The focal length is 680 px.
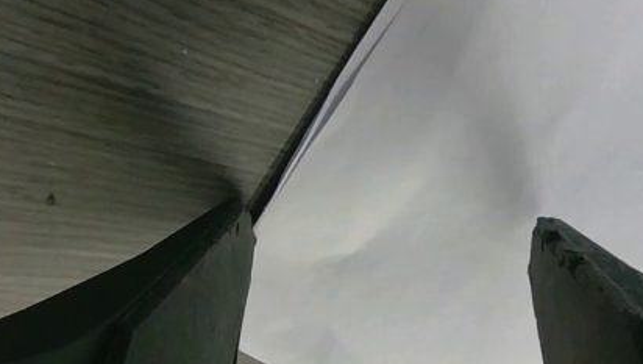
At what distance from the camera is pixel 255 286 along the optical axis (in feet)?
0.572

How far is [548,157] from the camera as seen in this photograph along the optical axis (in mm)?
173

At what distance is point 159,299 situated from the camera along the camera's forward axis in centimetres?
9.8

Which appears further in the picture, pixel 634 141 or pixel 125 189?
pixel 634 141

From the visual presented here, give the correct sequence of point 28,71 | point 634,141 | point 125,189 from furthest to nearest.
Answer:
point 634,141
point 125,189
point 28,71

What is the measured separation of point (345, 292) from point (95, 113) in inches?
3.74

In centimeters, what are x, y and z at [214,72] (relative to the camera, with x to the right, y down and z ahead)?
(-1.9, -2.0, 12.4)

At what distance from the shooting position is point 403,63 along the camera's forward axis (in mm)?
137

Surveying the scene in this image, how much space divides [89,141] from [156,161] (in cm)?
1.3

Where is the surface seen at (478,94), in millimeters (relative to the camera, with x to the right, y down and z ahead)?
(36, -20, 151)

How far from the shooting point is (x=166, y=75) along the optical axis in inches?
4.78

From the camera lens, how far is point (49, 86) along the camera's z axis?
11.6 cm

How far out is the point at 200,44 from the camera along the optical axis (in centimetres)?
11.9

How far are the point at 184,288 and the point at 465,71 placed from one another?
0.249ft

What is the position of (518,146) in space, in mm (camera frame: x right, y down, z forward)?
(51, -9, 167)

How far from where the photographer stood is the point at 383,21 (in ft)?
0.421

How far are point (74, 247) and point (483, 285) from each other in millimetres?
124

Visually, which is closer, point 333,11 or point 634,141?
point 333,11

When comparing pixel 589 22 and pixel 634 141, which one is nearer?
pixel 589 22

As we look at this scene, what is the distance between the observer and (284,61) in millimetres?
128

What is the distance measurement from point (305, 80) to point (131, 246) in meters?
0.052

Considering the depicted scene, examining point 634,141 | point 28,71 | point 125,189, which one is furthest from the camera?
point 634,141
